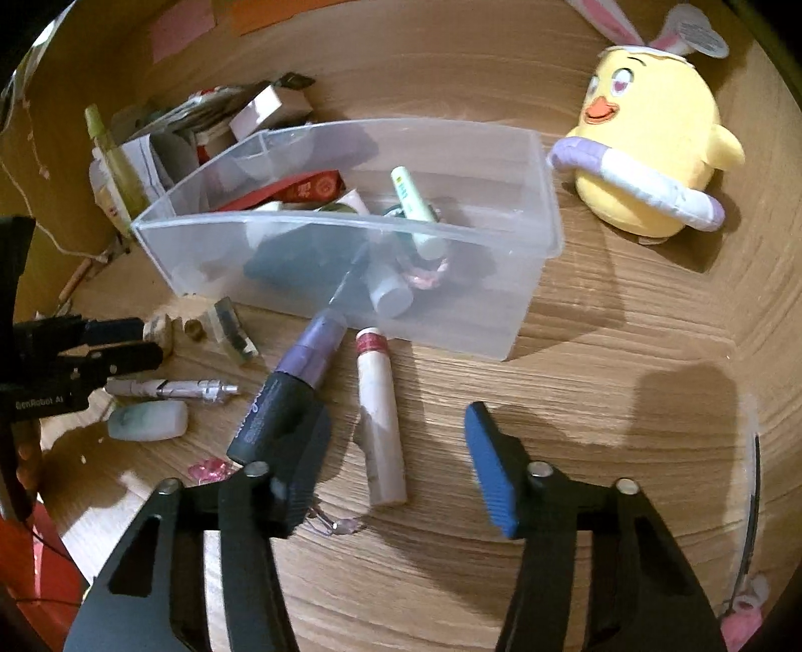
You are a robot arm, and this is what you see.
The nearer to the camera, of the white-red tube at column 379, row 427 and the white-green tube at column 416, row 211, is the white-red tube.
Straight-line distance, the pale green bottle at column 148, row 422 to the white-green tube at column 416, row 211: 7.9 inches.
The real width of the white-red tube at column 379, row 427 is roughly 0.6 inches.
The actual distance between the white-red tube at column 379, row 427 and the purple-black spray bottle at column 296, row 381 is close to 1.6 inches.
